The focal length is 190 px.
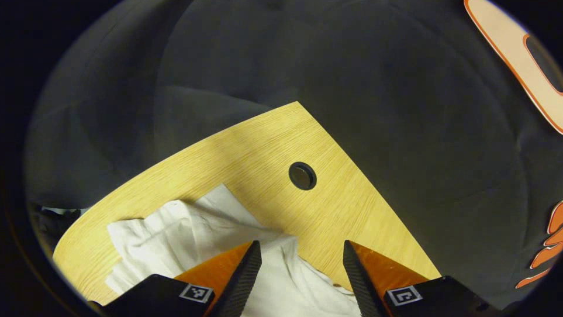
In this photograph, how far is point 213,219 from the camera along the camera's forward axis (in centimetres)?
22.8

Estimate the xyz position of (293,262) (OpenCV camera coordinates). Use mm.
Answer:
(14, 178, 241)

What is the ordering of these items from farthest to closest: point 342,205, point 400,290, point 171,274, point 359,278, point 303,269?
1. point 342,205
2. point 303,269
3. point 171,274
4. point 359,278
5. point 400,290

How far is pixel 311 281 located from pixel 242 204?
17.6cm

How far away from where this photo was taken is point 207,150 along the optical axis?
28.0cm

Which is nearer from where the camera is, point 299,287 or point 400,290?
point 400,290

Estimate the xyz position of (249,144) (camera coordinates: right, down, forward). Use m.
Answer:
(-0.055, -0.027, 0.320)

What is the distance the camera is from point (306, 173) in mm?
342

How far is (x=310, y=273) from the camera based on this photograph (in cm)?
23.8

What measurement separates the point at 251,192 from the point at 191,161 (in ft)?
0.352

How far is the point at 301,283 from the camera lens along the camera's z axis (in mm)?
224

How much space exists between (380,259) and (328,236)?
21.6 centimetres

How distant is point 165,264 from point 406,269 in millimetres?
254

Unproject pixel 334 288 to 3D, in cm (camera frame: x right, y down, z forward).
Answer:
(8.3, 25.0, 23.7)

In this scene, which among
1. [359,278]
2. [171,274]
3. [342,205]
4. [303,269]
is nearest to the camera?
[359,278]

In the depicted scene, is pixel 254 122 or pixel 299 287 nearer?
pixel 299 287

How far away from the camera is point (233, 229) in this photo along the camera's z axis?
233mm

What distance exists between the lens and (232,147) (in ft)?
0.995

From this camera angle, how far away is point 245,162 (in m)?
0.300

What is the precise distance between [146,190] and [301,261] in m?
0.258

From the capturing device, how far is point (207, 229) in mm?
216

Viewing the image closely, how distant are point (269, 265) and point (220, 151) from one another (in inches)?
8.32
